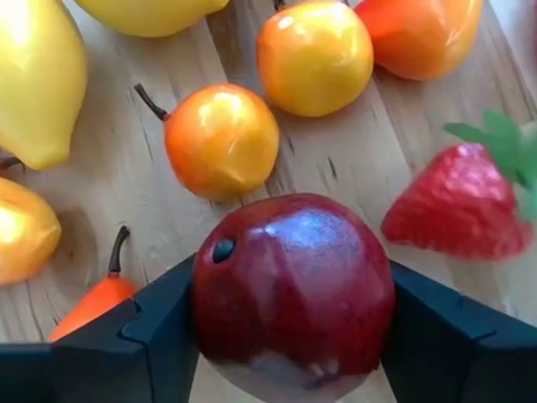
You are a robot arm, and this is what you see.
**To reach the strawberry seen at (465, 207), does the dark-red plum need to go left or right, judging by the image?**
Right.

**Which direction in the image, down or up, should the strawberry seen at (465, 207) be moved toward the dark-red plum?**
Down.

